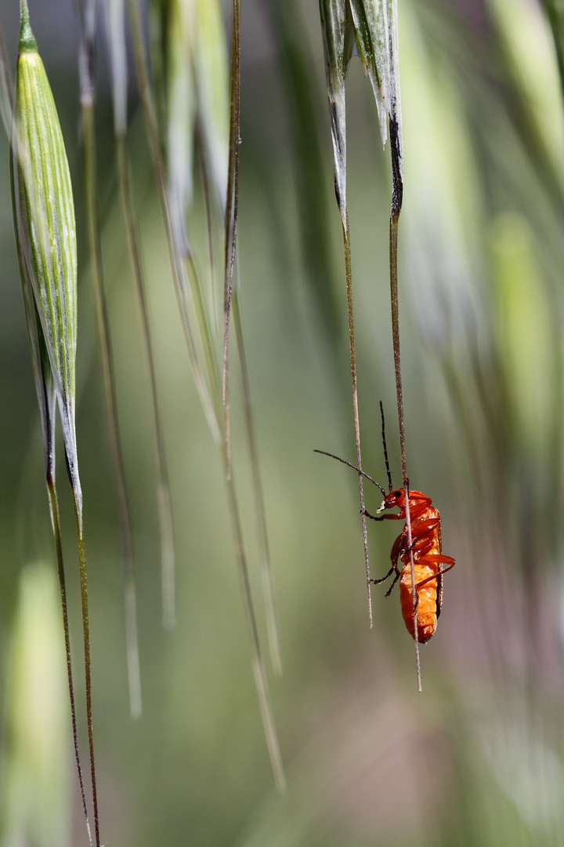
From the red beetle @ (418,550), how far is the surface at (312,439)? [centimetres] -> 1.6
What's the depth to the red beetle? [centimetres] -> 4.6
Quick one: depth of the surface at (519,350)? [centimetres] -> 4.1
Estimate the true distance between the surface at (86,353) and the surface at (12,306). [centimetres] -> 0.6
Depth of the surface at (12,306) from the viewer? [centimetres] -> 5.3
